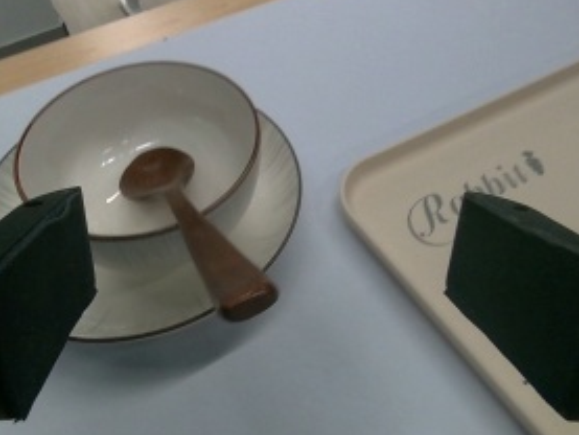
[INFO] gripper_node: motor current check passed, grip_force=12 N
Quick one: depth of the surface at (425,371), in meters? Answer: 0.214
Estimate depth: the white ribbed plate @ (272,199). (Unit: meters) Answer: 0.253
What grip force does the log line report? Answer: The log line reports a grip force of 12 N.
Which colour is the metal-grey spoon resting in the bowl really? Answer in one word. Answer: Brown
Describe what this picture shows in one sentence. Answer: A brown spoon rests in a white bowl on a plate, next to a beige tray with writing on it, with two dark gripper fingers at the sides.
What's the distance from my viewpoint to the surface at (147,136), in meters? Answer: 0.250
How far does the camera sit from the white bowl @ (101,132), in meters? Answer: 0.239
